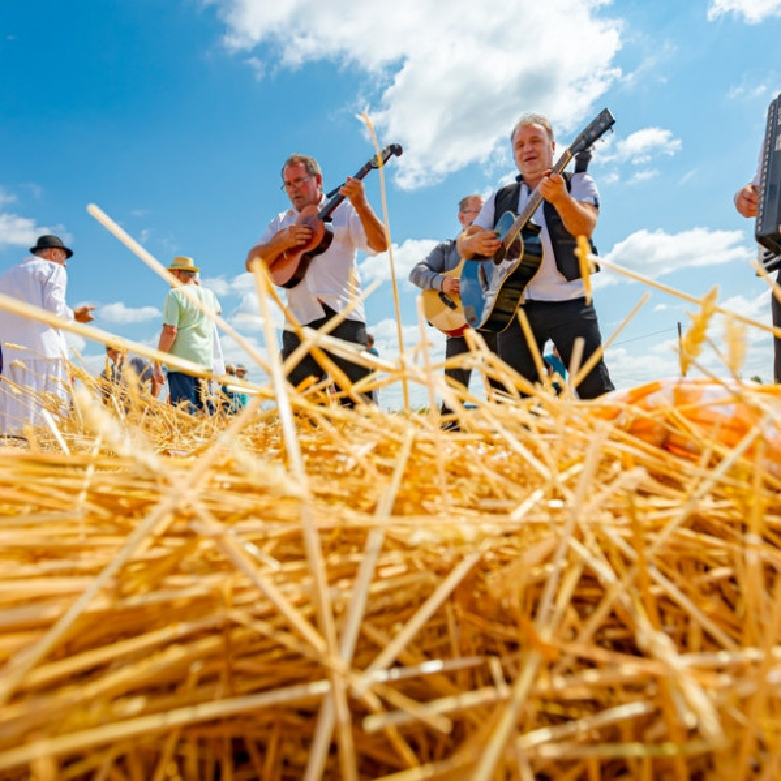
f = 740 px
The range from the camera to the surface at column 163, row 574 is 1.07 metres.
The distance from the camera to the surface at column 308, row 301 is 3.96 metres.
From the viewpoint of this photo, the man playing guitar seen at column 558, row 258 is 3.62 metres away.
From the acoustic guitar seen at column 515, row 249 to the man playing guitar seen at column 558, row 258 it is 0.32 metres.
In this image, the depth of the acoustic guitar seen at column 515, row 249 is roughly 3.89 metres.
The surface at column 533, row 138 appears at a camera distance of 3.87 metres.
